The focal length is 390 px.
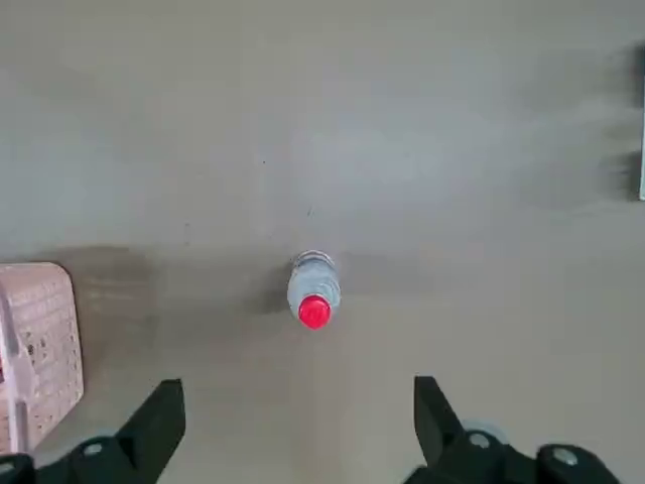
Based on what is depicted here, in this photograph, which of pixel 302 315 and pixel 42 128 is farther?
pixel 42 128

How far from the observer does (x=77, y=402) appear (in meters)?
0.62

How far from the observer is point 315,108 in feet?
1.86

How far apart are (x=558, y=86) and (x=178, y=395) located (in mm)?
643

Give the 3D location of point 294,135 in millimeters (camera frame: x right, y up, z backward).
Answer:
(-43, 158, -572)

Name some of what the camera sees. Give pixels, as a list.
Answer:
- Nongfu Spring water (313, 292)

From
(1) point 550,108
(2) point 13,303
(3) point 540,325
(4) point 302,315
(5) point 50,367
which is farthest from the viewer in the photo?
(3) point 540,325

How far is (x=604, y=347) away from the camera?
24.13 inches

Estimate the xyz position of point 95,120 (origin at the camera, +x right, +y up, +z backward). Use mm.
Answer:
(-335, 181, -568)

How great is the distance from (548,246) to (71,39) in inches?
30.17

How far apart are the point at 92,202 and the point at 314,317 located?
412mm

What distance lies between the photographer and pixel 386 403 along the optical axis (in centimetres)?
62.4

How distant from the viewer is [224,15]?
550 millimetres

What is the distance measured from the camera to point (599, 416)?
2.059 ft

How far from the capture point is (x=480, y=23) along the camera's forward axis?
552 millimetres

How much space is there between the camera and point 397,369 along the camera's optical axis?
617 millimetres

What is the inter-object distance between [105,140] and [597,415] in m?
0.88

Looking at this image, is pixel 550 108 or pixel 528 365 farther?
pixel 528 365
